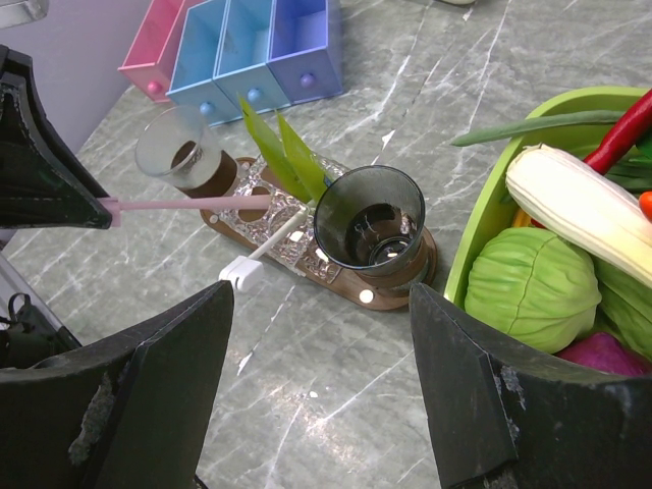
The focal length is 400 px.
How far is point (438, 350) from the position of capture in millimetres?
107

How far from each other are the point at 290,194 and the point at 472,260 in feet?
0.542

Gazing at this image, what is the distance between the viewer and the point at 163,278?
0.510 metres

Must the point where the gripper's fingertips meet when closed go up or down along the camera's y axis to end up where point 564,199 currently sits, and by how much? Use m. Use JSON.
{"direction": "up", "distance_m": 0.049}

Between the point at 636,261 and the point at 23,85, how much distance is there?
1.296 feet

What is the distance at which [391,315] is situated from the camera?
1.290ft

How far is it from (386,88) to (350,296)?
276 millimetres

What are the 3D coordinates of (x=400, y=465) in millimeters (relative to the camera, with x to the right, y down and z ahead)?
(58, 192, 342)

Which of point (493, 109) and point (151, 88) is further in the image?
point (151, 88)

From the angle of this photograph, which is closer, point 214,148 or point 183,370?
point 183,370

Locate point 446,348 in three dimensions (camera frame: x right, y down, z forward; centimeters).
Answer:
(2.8, 2.6, 9.9)

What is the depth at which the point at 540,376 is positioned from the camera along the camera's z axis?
0.207ft

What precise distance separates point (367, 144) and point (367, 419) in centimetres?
30.2

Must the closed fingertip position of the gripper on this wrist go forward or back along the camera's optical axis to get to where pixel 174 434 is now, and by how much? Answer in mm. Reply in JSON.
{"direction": "back", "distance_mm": 52}

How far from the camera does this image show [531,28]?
462 millimetres

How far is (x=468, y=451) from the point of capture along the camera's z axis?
0.275 feet

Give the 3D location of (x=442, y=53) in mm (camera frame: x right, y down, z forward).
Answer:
(135, -233, 491)

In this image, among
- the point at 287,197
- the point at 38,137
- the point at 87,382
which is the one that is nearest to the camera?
the point at 87,382

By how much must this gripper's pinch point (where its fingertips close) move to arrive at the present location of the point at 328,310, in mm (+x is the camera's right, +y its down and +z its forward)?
(0, 52, 268)

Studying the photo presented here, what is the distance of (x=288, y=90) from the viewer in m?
0.517

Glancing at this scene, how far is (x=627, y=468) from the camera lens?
43 mm

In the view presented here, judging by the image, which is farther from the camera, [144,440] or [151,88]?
[151,88]

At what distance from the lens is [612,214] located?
0.876 ft

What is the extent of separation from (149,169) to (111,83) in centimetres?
42.7

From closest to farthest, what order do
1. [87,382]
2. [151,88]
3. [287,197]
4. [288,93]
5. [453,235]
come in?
[87,382]
[287,197]
[453,235]
[288,93]
[151,88]

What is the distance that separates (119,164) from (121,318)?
258mm

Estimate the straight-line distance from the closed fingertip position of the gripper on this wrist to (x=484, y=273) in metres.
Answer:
0.180
